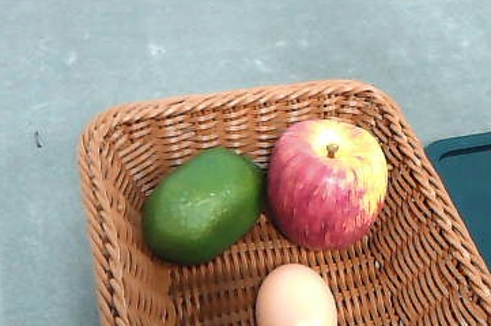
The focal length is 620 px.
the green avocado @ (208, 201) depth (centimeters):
33.8
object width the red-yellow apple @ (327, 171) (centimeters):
6.7
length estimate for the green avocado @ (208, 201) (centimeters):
7.7
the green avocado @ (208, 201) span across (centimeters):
5.3
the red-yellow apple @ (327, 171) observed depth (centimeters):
33.6
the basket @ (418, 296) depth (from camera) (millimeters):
354
